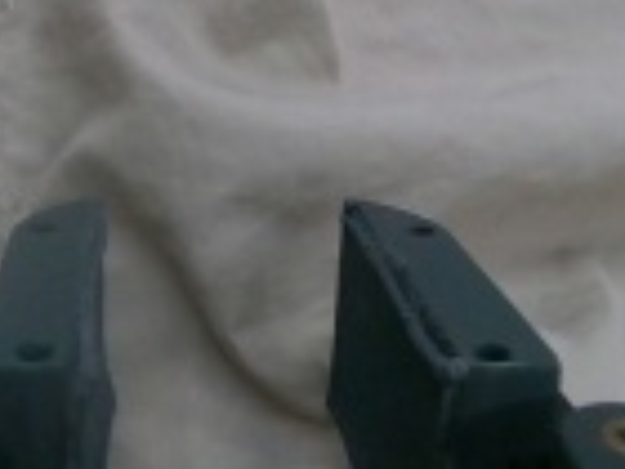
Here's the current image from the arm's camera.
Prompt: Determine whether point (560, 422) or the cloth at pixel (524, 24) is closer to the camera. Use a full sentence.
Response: Depth-wise, of point (560, 422) and the cloth at pixel (524, 24), the nearer is point (560, 422).

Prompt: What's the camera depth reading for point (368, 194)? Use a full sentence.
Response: In camera coordinates, point (368, 194) has a depth of 0.136 m.

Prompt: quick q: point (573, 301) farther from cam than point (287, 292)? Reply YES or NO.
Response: YES

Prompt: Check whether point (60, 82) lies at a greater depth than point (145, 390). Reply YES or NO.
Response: YES

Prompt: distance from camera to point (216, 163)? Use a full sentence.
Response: From the viewpoint of this photo, point (216, 163) is 0.119 m away.

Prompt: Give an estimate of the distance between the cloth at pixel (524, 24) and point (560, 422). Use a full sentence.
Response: The real-world distance between the cloth at pixel (524, 24) and point (560, 422) is approximately 0.123 m.

